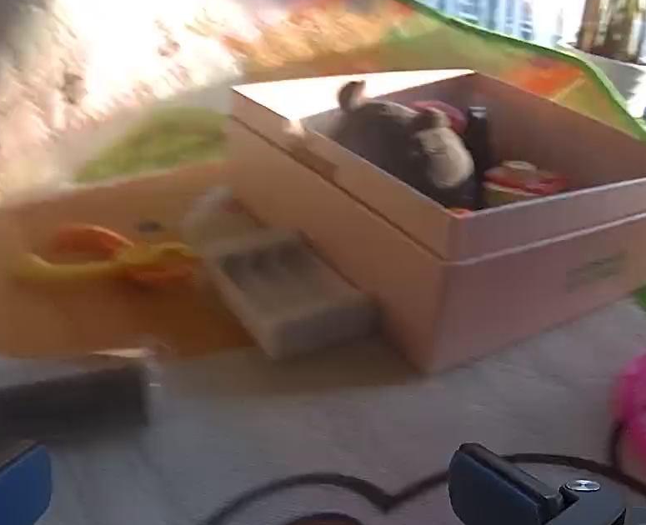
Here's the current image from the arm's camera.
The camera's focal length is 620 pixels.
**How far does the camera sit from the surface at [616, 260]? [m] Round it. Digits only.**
0.28

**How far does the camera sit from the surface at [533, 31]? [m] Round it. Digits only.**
2.44

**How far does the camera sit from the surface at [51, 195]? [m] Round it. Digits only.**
0.37

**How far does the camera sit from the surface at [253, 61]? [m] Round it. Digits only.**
0.59

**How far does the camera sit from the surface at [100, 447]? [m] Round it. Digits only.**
0.20

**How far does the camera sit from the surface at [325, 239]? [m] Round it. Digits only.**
0.29

